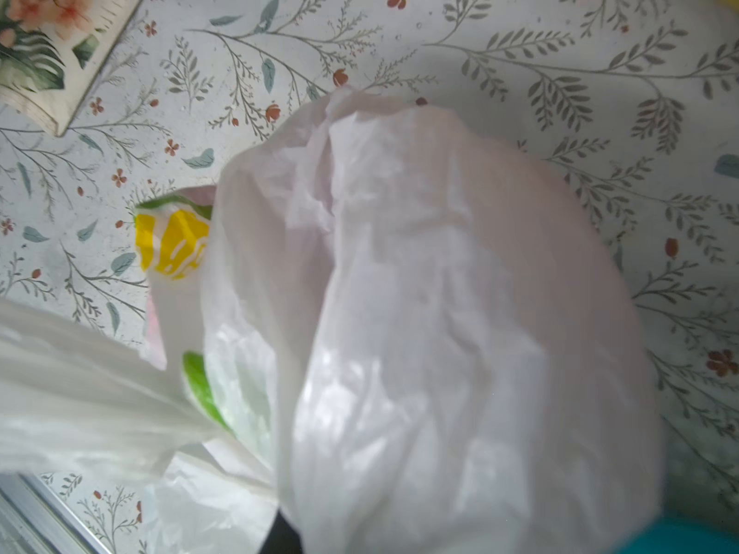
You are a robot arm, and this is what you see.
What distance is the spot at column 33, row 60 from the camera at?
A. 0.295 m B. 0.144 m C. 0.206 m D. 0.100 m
C

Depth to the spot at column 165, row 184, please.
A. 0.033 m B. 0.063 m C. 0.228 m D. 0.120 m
C

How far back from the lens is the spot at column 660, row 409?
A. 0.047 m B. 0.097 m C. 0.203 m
C

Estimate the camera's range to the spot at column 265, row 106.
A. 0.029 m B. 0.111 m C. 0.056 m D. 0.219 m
D

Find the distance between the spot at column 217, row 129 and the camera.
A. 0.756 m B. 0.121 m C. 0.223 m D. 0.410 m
C

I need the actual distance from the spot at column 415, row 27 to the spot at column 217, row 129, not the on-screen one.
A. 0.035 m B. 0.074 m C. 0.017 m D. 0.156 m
D

